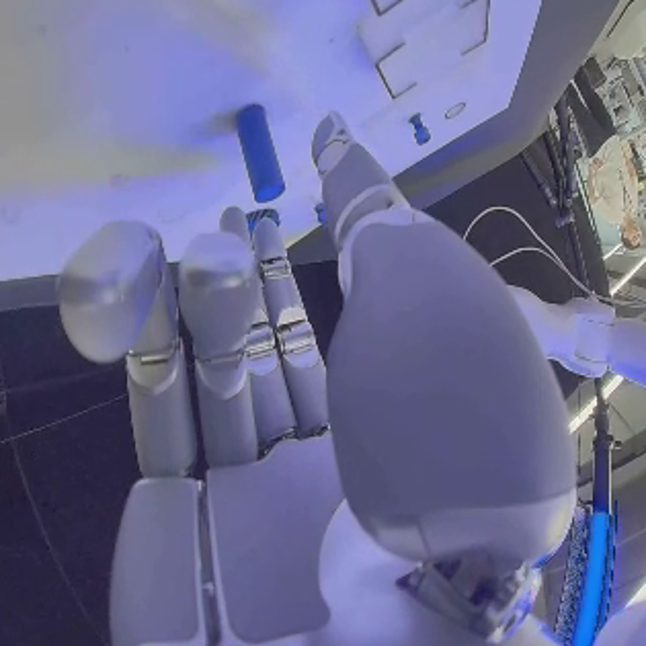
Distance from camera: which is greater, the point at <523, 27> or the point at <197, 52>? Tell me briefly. That would be the point at <523, 27>.
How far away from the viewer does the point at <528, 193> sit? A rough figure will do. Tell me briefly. The depth is 58 centimetres.
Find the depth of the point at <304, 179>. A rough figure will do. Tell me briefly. Estimated at 24 centimetres.
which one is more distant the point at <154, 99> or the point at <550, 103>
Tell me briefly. The point at <550, 103> is farther.
